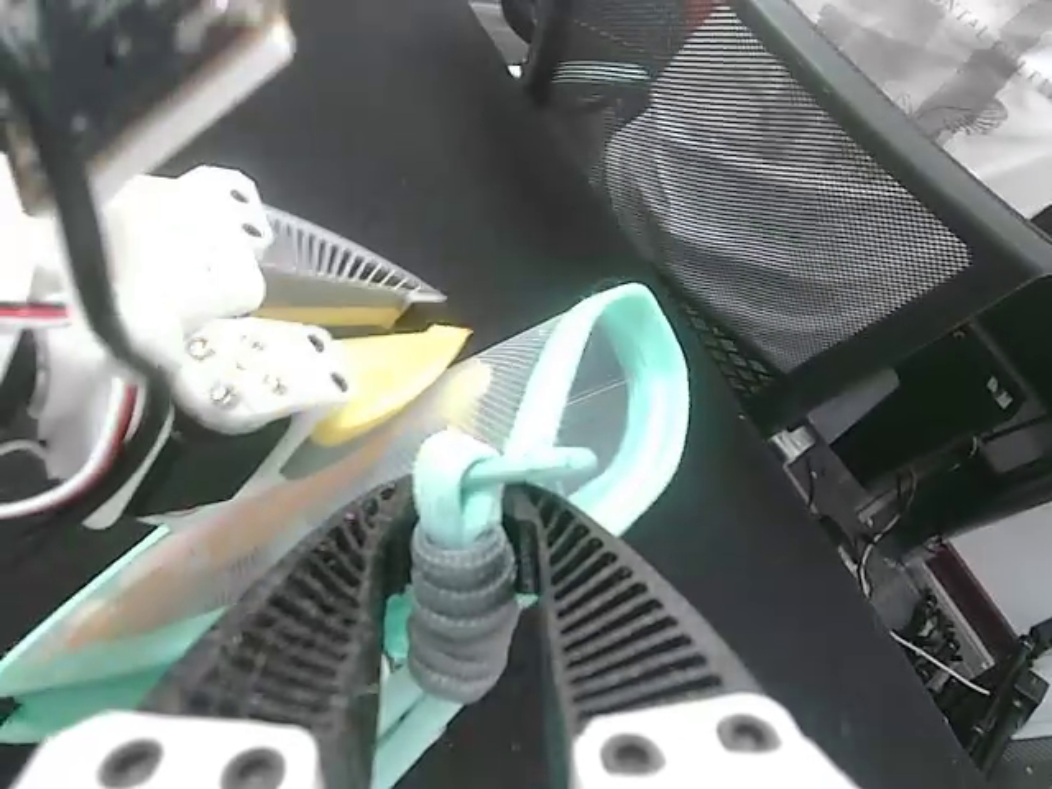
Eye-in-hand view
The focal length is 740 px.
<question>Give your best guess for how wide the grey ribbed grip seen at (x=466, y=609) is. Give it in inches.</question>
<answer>0.6 inches</answer>
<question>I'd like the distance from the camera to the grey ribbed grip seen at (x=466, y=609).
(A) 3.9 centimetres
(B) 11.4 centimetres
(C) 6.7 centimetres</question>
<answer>B</answer>
